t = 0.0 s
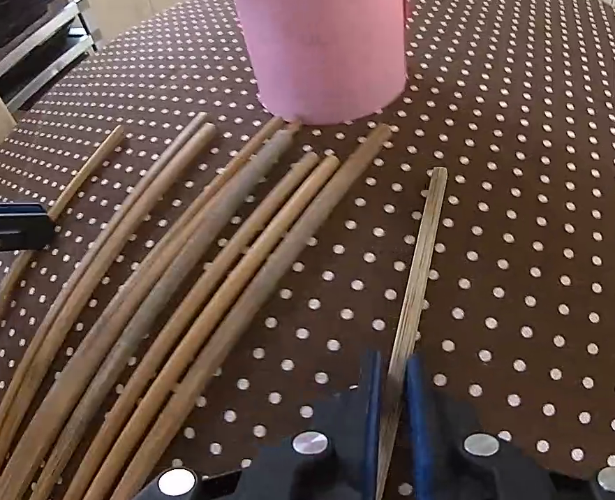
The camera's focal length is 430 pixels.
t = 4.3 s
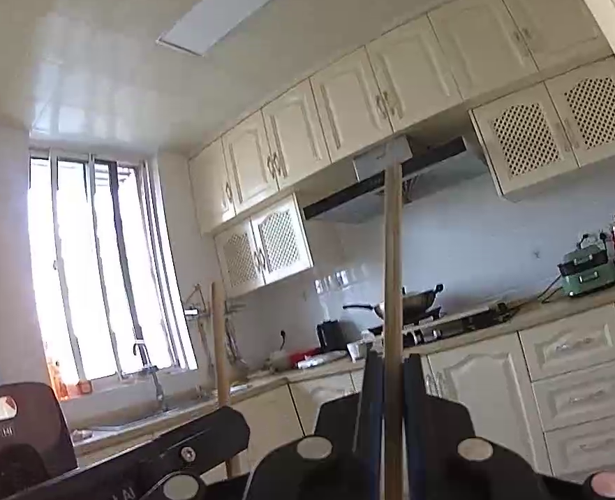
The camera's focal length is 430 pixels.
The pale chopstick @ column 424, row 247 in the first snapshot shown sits 15 cm from the camera.
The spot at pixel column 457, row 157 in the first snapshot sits 17 cm from the camera.
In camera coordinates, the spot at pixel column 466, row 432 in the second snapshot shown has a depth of 8 cm.
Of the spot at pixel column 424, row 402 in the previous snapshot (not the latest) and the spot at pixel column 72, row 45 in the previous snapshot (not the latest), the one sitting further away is the spot at pixel column 72, row 45 in the previous snapshot (not the latest).
